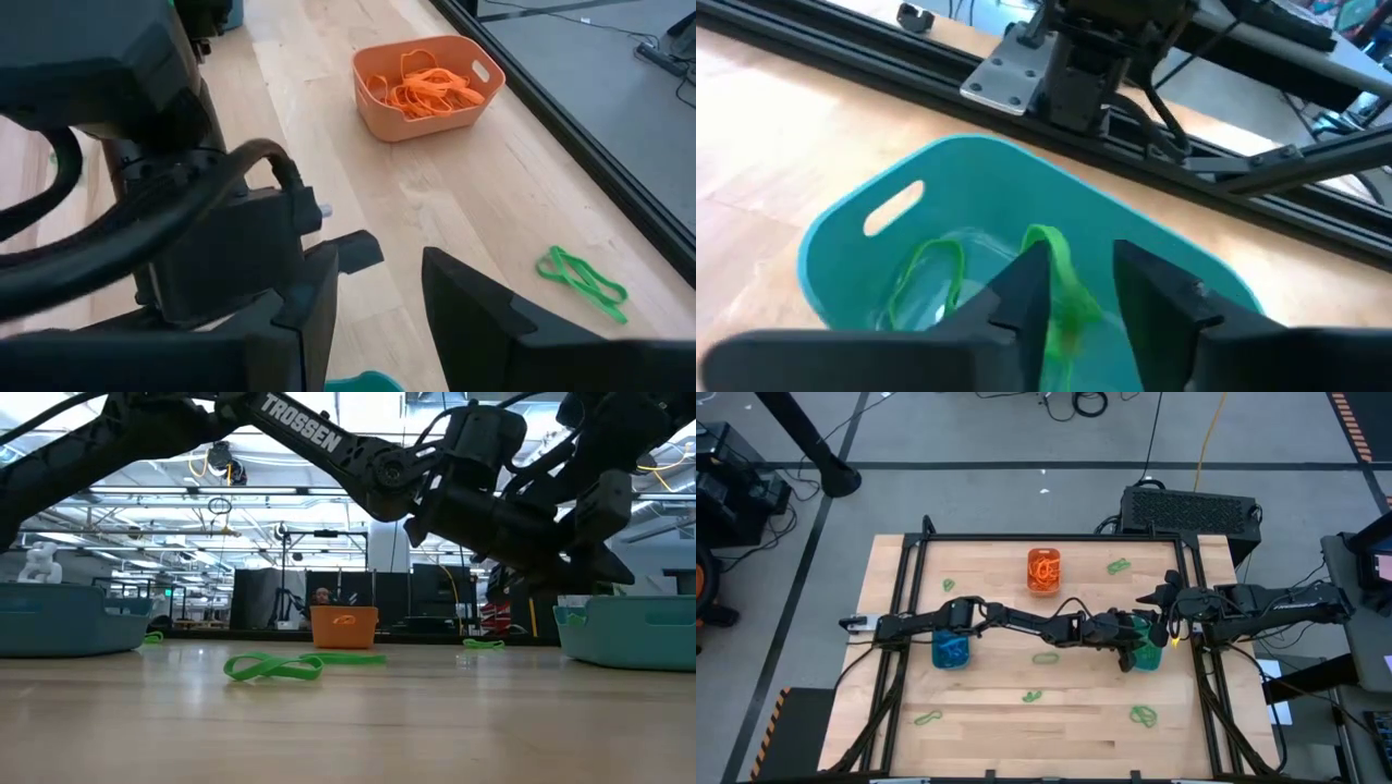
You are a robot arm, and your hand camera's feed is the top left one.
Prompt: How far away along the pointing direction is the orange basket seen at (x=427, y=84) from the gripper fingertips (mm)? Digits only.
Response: 308

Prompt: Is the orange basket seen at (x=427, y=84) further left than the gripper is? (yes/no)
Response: no

